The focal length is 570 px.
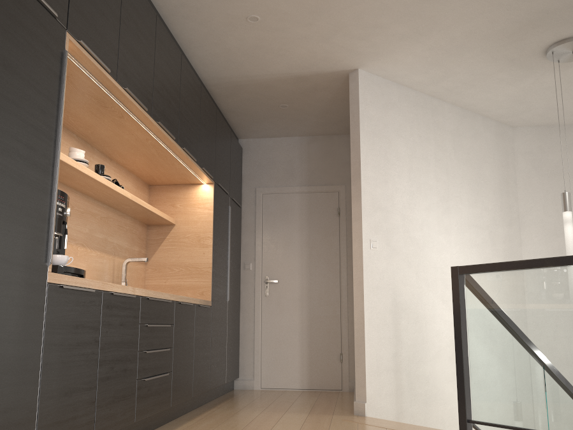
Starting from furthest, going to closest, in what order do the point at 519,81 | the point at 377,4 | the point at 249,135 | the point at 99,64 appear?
1. the point at 249,135
2. the point at 519,81
3. the point at 377,4
4. the point at 99,64

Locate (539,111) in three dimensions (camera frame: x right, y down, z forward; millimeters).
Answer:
(2453, -998, 5566)

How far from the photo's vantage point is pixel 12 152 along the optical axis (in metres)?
2.02

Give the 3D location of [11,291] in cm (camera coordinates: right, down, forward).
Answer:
(-98, 27, 199)

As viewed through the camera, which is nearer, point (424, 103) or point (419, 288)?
point (419, 288)

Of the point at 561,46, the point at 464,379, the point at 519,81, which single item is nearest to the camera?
the point at 464,379

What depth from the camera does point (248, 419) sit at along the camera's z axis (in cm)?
392

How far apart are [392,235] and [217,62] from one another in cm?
197

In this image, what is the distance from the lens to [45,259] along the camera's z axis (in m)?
2.22

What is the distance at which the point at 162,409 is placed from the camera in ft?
11.5

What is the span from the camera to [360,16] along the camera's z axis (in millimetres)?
3848

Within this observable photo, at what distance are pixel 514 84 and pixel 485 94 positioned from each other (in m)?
0.26

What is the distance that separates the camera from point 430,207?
4.93 m

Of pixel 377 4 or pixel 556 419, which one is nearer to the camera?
pixel 556 419

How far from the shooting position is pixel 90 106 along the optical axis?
3232mm

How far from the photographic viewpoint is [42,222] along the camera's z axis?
7.24 feet

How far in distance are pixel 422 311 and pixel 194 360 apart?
1876mm

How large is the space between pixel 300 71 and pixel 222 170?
1.21m

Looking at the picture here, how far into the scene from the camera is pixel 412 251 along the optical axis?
15.4 ft

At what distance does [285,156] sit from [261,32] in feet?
7.48

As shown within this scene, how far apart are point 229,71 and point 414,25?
60.2 inches

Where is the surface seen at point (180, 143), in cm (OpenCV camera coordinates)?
(-76, -51, 403)

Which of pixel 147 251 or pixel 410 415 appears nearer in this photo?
pixel 410 415
